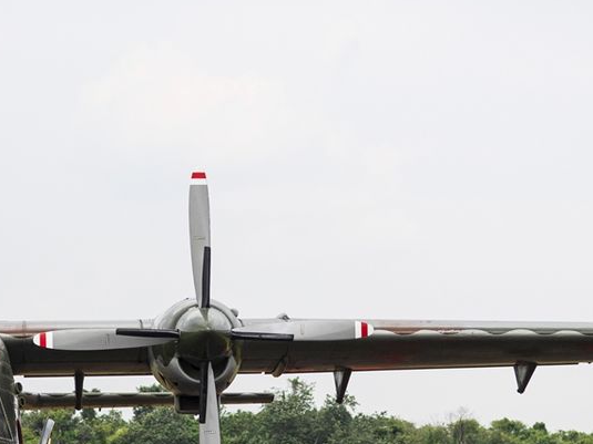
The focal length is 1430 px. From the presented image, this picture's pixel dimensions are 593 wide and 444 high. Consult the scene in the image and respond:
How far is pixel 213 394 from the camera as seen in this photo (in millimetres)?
15851

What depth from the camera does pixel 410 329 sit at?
16.8 meters

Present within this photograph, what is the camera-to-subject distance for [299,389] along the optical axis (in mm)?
63513

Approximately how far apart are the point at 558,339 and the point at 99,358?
18.2ft

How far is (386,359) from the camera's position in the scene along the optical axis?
18.5 meters

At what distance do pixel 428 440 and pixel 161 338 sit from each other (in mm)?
53189

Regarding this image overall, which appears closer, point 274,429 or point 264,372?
point 264,372

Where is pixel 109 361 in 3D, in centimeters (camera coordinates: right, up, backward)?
(-226, -168, -1716)

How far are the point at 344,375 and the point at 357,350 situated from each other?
33.7 inches

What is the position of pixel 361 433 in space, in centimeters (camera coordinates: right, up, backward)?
(287, -928, -6231)

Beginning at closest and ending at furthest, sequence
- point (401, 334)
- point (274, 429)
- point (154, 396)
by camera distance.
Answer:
point (401, 334)
point (154, 396)
point (274, 429)

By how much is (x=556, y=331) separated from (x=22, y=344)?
6.18 metres

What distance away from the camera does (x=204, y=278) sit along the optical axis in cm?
1584

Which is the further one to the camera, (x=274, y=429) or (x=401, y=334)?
(x=274, y=429)

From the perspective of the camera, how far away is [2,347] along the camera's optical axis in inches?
502

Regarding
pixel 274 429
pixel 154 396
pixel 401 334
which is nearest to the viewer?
pixel 401 334

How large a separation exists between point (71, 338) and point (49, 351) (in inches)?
33.8

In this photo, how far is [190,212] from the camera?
17819 millimetres

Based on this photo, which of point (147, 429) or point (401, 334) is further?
point (147, 429)

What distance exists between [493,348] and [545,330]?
1.15m

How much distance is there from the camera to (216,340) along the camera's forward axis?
15490mm

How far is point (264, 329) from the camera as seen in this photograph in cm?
1621

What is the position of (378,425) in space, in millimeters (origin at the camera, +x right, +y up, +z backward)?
(3711, -9221, -64318)
